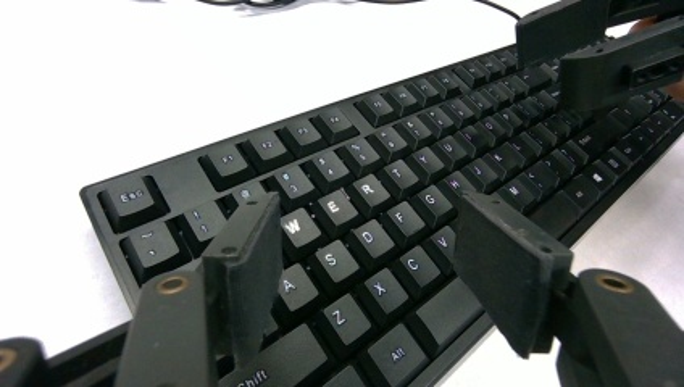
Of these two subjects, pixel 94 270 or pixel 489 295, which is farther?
pixel 94 270

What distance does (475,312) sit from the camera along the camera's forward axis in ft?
0.446

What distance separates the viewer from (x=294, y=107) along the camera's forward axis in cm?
20.3

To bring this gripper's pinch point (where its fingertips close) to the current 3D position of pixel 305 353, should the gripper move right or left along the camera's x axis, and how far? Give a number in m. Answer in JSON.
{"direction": "left", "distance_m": 0.022}

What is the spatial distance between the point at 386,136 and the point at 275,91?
77 millimetres

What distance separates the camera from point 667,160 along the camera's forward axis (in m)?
0.263

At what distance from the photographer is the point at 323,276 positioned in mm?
128

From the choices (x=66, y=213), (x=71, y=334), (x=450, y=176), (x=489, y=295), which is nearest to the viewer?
(x=489, y=295)

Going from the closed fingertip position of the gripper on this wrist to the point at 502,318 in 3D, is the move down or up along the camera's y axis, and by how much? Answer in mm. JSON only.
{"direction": "down", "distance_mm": 23}

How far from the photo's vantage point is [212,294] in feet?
0.221

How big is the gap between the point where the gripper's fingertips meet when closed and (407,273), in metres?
0.038

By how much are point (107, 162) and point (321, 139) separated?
0.096m

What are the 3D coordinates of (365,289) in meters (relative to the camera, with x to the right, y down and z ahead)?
(0.009, 0.036, 0.129)

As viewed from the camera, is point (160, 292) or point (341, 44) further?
point (341, 44)

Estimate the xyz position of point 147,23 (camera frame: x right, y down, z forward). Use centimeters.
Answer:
(-12.0, -10.6, 21.5)

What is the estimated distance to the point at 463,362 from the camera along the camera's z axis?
0.141 meters

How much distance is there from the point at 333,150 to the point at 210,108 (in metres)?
0.075

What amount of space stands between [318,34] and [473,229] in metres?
0.208

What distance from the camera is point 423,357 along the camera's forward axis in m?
0.121

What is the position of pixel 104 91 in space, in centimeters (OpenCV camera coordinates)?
(-12.1, -5.2, 17.7)

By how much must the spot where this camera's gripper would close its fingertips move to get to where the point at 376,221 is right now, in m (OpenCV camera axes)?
(0.004, 0.005, 0.032)

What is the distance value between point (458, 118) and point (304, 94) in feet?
0.301

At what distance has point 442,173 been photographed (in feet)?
0.570

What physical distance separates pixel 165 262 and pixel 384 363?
0.266 ft

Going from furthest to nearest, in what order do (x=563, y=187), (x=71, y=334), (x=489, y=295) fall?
1. (x=563, y=187)
2. (x=71, y=334)
3. (x=489, y=295)

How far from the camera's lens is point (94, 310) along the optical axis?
0.121 m
